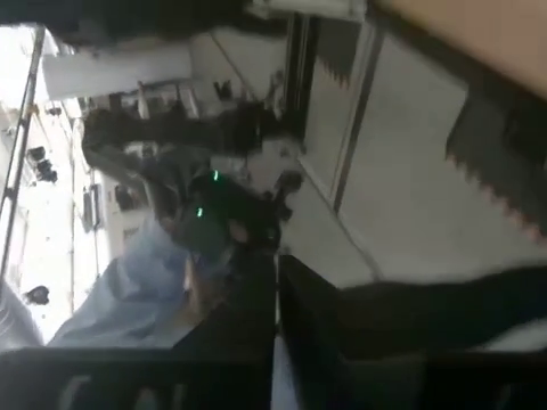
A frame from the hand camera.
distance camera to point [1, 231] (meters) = 2.67
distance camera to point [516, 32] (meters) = 0.30
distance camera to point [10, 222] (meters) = 2.79
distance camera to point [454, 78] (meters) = 0.37
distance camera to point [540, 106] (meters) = 0.30
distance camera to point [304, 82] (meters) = 0.64
